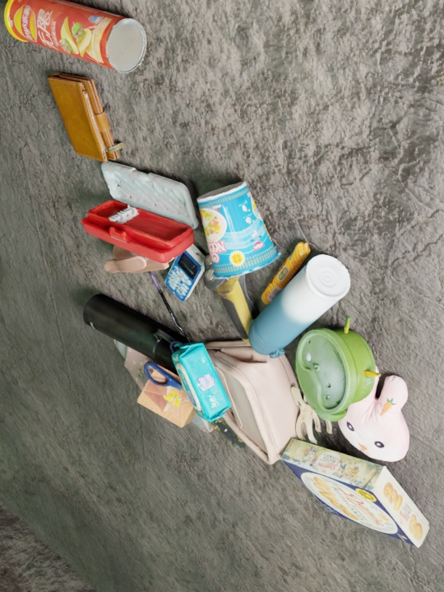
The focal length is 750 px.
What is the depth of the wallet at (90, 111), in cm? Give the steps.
Opposite edges: (63, 72), (103, 161)
Physical size ≈ 14.9 cm
Apparent size = √((103 - 63)² + (161 - 72)²) = 98 px
Distance = focal length × physical size / apparent size = 750 × 14.9 / 98 = 114.0 cm
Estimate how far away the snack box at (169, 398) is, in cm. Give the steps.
Opposite edges: (145, 384), (195, 413)
Physical size ≈ 10.6 cm
Apparent size = √((195 - 145)² + (413 - 384)²) = 58 px
Distance = focal length × physical size / apparent size = 750 × 10.6 / 58 = 137.1 cm
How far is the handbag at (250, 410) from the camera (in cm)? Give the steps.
Opposite edges: (240, 339), (271, 464)
Physical size ≈ 21.6 cm
Apparent size = √((271 - 240)² + (464 - 339)²) = 129 px
Distance = focal length × physical size / apparent size = 750 × 21.6 / 129 = 125.6 cm
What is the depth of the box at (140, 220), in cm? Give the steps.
Opposite edges: (91, 208), (192, 244)
Physical size ≈ 16.3 cm
Apparent size = √((192 - 91)² + (244 - 208)²) = 107 px
Distance = focal length × physical size / apparent size = 750 × 16.3 / 107 = 114.3 cm
